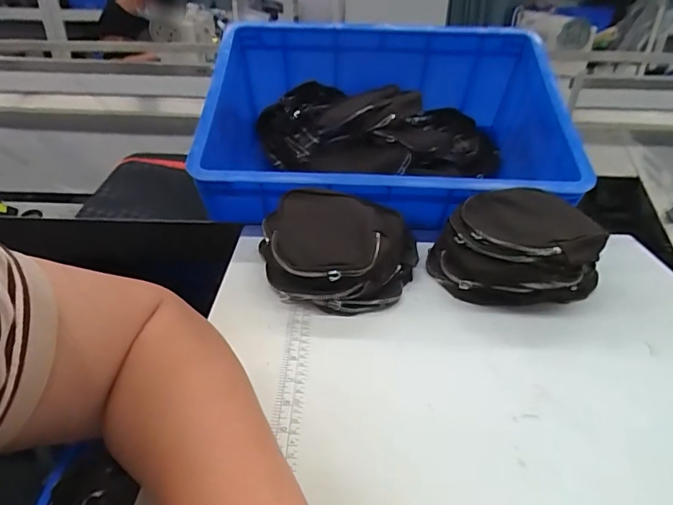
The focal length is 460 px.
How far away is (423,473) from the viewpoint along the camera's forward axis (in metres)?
0.365

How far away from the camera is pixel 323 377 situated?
0.394m

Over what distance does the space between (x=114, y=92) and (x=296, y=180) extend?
703mm

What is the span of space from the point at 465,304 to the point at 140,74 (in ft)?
2.901

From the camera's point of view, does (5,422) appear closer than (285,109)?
Yes

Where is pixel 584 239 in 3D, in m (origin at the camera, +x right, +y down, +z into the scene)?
(0.253, -0.013, 0.465)

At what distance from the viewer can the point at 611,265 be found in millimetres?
560

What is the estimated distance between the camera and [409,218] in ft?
2.005

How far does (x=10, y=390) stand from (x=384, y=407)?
0.265m

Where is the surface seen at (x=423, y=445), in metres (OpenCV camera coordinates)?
(0.072, 0.158, 0.374)

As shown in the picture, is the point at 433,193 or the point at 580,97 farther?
the point at 580,97

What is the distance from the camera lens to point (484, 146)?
32.93 inches

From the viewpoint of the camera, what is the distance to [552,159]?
0.775m

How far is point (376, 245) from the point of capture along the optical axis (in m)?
0.469

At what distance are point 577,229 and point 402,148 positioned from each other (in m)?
0.269

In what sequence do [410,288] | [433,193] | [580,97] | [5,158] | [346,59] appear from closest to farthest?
1. [410,288]
2. [433,193]
3. [346,59]
4. [580,97]
5. [5,158]

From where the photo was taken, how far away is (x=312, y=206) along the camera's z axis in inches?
20.04

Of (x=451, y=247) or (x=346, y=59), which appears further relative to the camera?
(x=346, y=59)

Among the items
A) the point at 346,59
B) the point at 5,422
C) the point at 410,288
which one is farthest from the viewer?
the point at 346,59

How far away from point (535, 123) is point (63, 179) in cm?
104.0

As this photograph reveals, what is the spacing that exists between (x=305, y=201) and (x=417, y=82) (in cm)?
43.0

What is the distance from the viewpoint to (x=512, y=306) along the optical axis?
18.59 inches

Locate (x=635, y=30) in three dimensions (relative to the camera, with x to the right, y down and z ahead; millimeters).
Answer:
(1225, -909, 1869)
